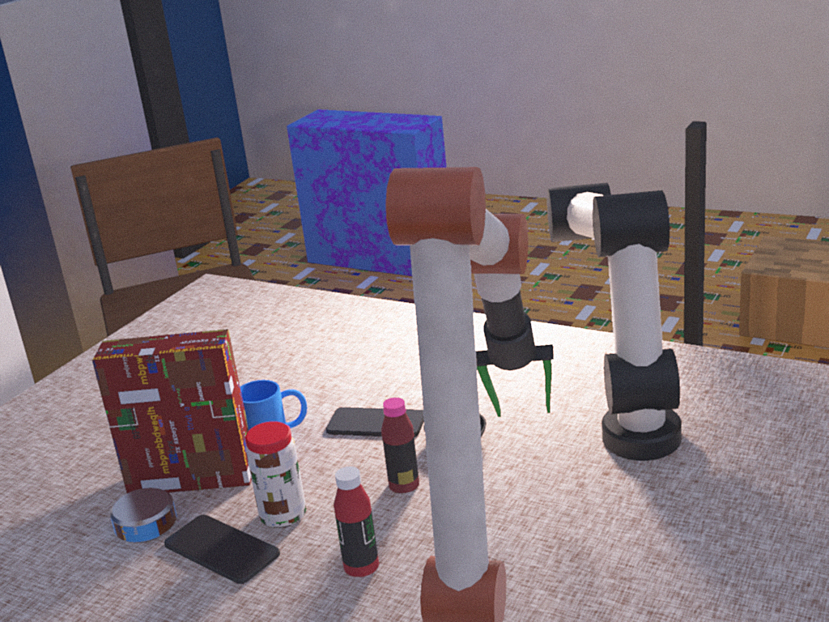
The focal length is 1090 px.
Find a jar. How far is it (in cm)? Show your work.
Position in the image: (275, 474)
Edge pixels: (265, 423), (286, 526)
Span in pixels = √((286 - 265)² + (526 - 423)²) = 105 px
Real span ≈ 14.1 cm
Depth = focal length × real span / span in pixels = 1090 × 14.1 / 105 = 146.4 cm
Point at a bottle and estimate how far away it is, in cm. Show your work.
Position in the image: (399, 447)
Edge pixels: (383, 447), (414, 443)
Span in pixels = √((414 - 383)² + (447 - 443)²) = 31 px
Real span ≈ 4.3 cm
Depth = focal length × real span / span in pixels = 1090 × 4.3 / 31 = 151.2 cm
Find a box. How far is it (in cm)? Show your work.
Position in the image: (175, 411)
Edge pixels: (164, 334), (179, 491)
Span in pixels = √((179 - 164)² + (491 - 334)²) = 158 px
Real span ≈ 23.1 cm
Depth = focal length × real span / span in pixels = 1090 × 23.1 / 158 = 159.4 cm
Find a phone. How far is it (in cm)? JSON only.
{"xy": [222, 548], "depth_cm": 141.5}
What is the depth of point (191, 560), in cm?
140.9
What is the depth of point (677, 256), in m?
4.12
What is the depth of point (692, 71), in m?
4.29
